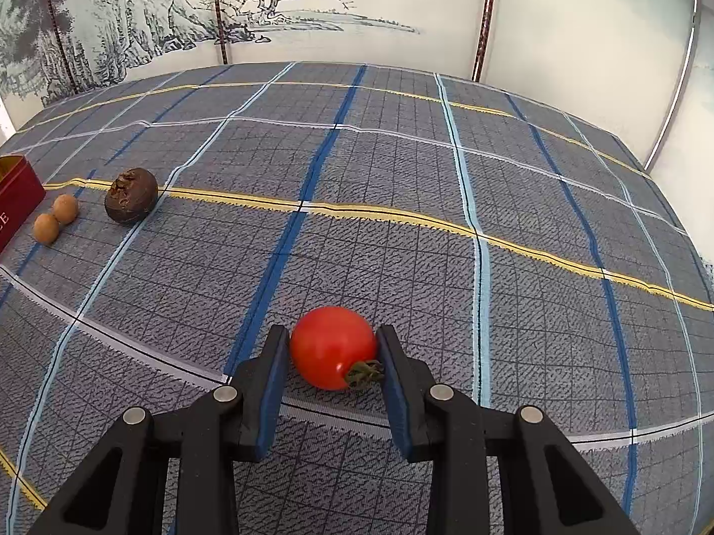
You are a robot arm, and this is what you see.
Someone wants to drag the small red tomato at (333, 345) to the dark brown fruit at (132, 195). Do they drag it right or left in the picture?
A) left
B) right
A) left
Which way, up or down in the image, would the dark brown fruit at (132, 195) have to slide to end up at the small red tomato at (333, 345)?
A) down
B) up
A) down
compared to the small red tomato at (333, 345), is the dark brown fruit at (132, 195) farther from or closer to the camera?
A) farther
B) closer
A) farther
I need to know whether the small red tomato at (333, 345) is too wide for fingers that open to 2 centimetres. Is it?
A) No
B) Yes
B) Yes
